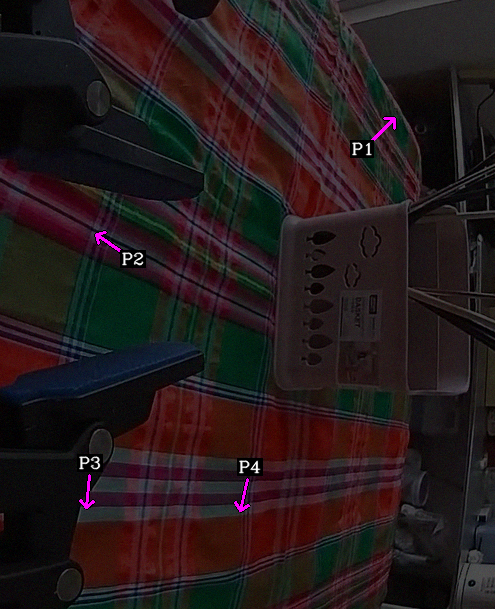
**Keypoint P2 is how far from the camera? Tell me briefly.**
Around 24 cm.

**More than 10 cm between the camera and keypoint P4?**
yes

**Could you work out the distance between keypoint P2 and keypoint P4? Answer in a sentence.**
That's roughly 22 cm.

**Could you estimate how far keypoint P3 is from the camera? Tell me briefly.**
23 cm or so.

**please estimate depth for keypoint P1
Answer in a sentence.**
It's about 65 cm away.

